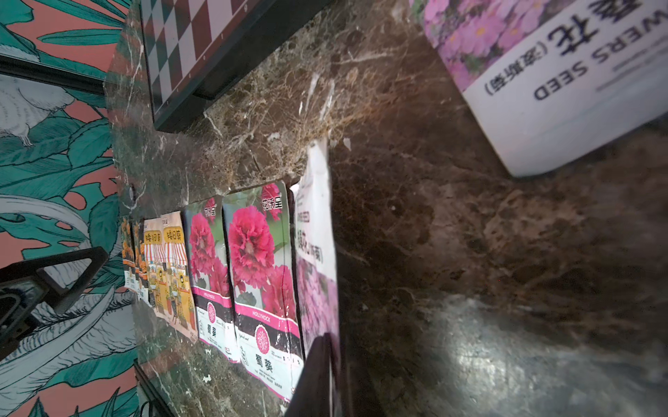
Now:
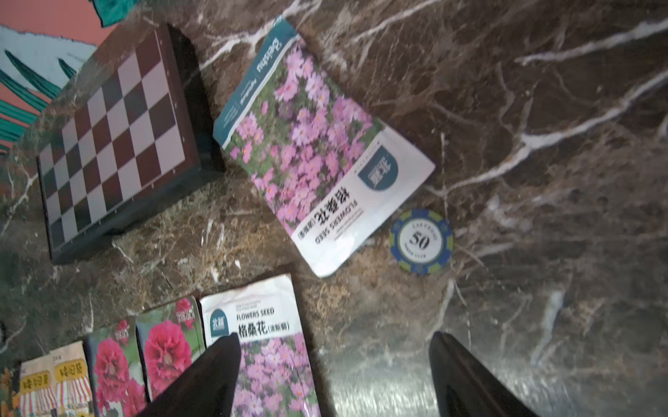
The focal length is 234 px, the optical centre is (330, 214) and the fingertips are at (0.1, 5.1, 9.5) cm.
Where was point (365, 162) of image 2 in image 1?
out of view
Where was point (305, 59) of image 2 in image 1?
out of view
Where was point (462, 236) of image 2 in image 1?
out of view
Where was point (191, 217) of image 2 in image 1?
[290, 73]
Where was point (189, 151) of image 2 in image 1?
out of view
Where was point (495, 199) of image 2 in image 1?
out of view
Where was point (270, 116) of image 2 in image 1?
out of view
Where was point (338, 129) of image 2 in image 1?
out of view
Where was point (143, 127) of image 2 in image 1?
out of view
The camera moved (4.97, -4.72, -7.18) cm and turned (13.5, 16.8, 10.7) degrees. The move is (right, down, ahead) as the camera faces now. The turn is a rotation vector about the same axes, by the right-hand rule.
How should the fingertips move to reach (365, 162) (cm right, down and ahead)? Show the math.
In image 1: out of view, so can't triangulate
Estimated depth ≈ 16.8 cm
Right of the camera ≈ 2.5 cm
Down from the camera ≈ -3.5 cm
Offset = (right, down, depth) − fingertips = (2.5, -3.5, 16.8) − (0.1, 5.1, 9.5) = (2.4, -8.6, 7.3) cm
If I closed now, would that point be between the fingertips? no
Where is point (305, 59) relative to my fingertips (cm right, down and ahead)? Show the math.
In image 1: out of view, so can't triangulate
Estimated depth ≈ 18.2 cm
Right of the camera ≈ -1.9 cm
Down from the camera ≈ -11.3 cm
Offset = (right, down, depth) − fingertips = (-1.9, -11.3, 18.2) − (0.1, 5.1, 9.5) = (-2.0, -16.4, 8.7) cm
If I closed now, would that point be between the fingertips? no
